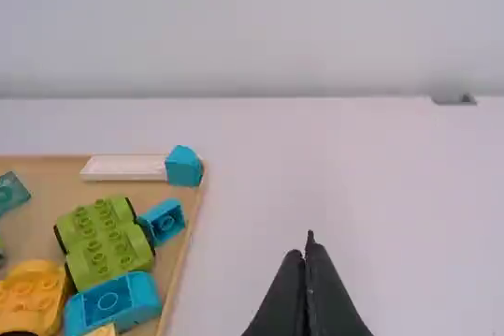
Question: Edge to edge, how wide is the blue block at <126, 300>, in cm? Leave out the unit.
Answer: 3.7

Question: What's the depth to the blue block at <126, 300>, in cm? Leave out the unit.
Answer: 25.9

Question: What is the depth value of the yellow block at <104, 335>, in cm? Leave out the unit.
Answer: 23.7

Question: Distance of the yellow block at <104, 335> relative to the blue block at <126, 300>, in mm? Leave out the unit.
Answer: 25

